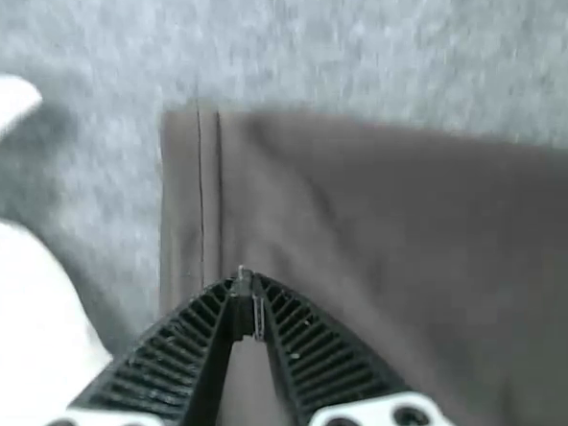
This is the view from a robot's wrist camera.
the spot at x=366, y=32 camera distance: 151 millimetres
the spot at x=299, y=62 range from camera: 153 millimetres
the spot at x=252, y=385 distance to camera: 166 millimetres
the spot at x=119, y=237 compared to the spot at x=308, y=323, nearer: The spot at x=308, y=323
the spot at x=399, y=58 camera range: 152 millimetres
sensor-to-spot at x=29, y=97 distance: 143 millimetres
